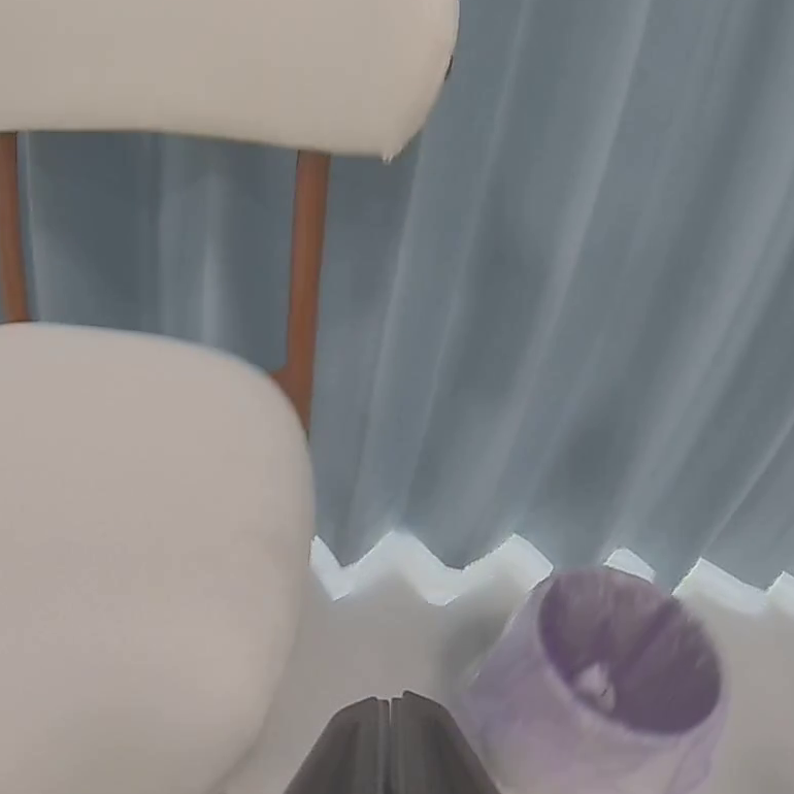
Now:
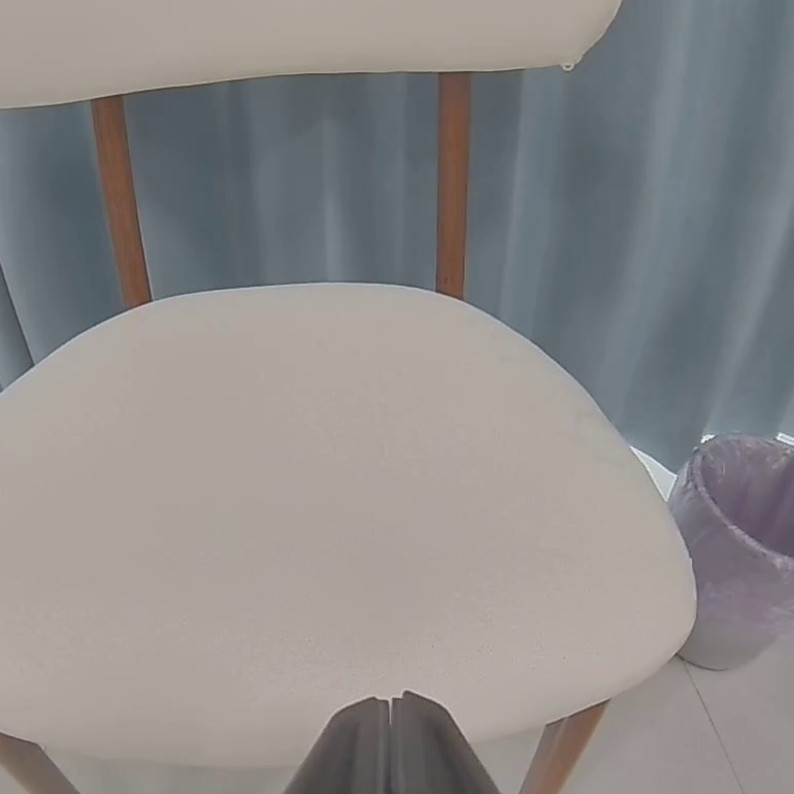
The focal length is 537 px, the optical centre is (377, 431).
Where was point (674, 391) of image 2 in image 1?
[580, 501]
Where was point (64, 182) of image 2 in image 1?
out of view
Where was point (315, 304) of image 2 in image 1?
[122, 360]
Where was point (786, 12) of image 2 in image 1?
[751, 120]
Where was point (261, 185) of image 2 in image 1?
[165, 224]
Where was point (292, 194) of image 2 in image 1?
[185, 239]
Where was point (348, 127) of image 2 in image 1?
[235, 184]
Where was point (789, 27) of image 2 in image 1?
[752, 136]
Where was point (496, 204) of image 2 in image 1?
[380, 283]
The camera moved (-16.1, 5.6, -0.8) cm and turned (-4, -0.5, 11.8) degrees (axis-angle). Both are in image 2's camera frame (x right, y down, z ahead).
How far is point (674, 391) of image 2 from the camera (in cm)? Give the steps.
Same point in image 1: (580, 501)
Lens distortion: too large to triangulate
Depth ≈ 81.8 cm
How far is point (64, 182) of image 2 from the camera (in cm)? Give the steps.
Same point in image 1: out of view, so can't triangulate
Depth ≈ 50.8 cm
